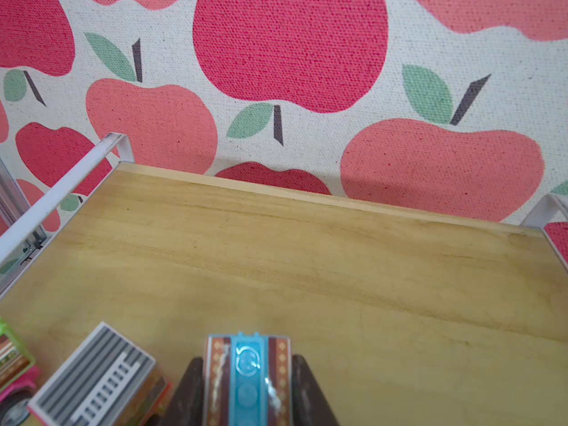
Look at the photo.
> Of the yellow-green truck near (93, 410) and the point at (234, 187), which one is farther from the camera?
The point at (234, 187)
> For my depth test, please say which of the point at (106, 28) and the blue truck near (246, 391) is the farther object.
The point at (106, 28)
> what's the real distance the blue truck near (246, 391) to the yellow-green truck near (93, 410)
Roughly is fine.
~5 cm
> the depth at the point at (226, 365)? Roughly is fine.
~8 cm
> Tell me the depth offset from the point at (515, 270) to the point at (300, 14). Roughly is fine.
~9 cm
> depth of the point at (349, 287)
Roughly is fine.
~17 cm
